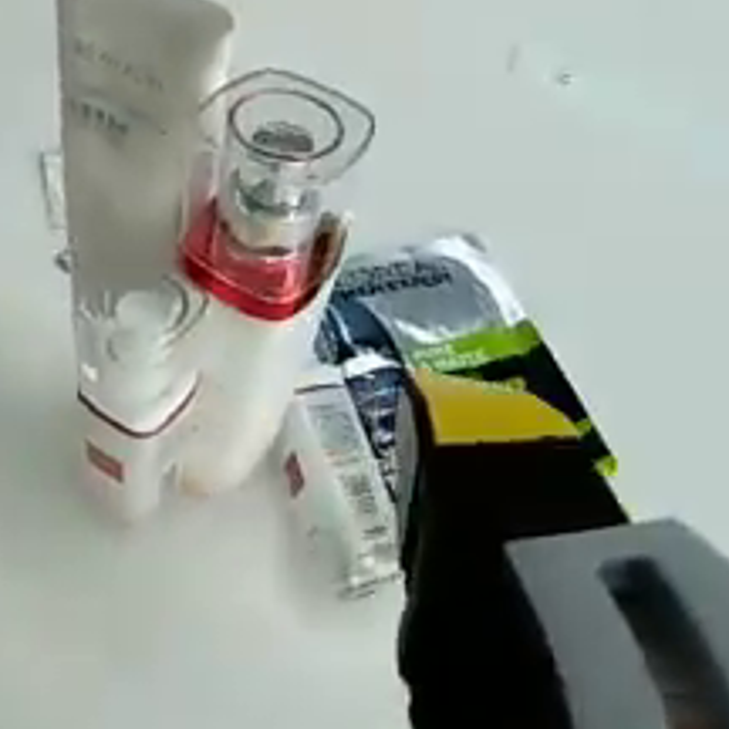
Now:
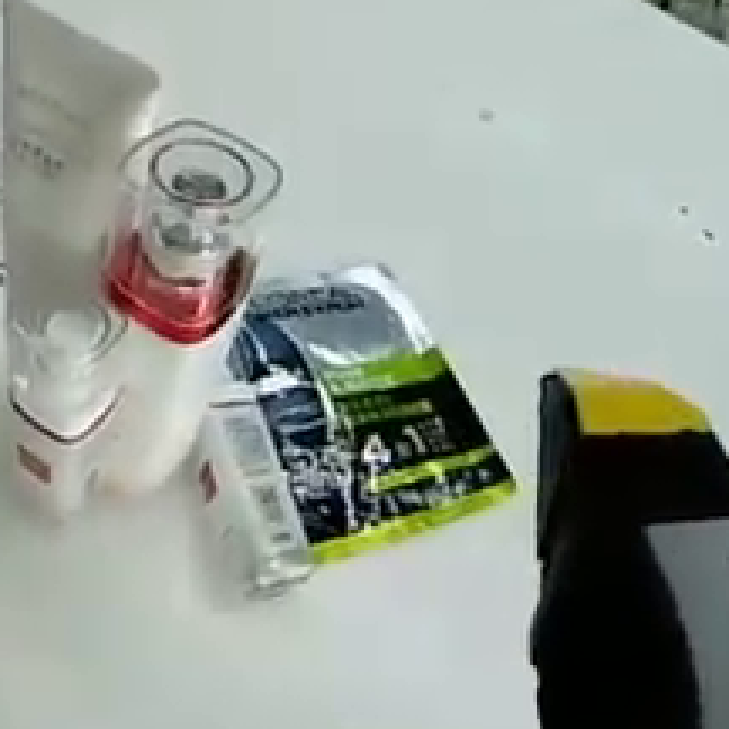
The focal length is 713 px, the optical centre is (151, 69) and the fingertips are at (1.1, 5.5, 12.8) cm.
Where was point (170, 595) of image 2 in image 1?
[252, 599]
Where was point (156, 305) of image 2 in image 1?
[239, 278]
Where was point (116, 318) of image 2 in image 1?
[194, 296]
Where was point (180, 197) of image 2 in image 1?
[263, 152]
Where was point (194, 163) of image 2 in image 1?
[276, 115]
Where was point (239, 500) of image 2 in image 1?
[328, 492]
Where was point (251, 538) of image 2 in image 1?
[342, 534]
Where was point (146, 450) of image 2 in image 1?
[227, 442]
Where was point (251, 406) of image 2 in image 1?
[338, 390]
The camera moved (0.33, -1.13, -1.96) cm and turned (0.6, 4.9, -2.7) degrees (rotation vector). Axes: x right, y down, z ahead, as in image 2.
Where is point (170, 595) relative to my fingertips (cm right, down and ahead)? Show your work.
Match in image 1: (252, 599)
Lens distortion: too large to triangulate
Depth by eye ~ 21.7 cm
Right of the camera ~ 0.7 cm
Down from the camera ~ 20.1 cm
Offset = (right, down, depth) - fingertips = (0.7, 20.1, 21.7) - (1.1, 5.5, 12.8) = (-0.4, 14.6, 8.9) cm
Between the fingers? no
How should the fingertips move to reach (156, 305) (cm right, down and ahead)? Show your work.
Match in image 1: (239, 278)
Lens distortion: too large to triangulate
Depth by eye ~ 19.2 cm
Right of the camera ~ 0.2 cm
Down from the camera ~ 6.6 cm
Offset = (right, down, depth) - fingertips = (0.2, 6.6, 19.2) - (1.1, 5.5, 12.8) = (-0.9, 1.1, 6.4) cm
Between the fingers? no
